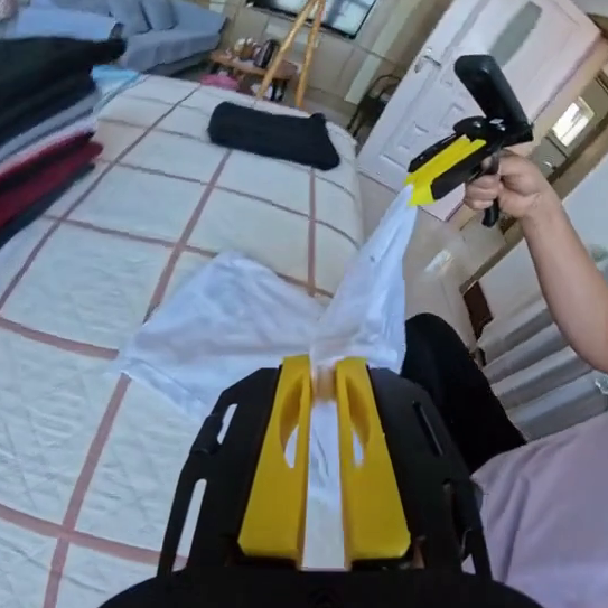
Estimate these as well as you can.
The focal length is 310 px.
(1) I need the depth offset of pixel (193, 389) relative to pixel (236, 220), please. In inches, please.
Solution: -8.3
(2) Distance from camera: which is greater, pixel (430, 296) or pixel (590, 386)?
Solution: pixel (430, 296)
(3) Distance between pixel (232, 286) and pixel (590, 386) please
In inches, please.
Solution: 48.8
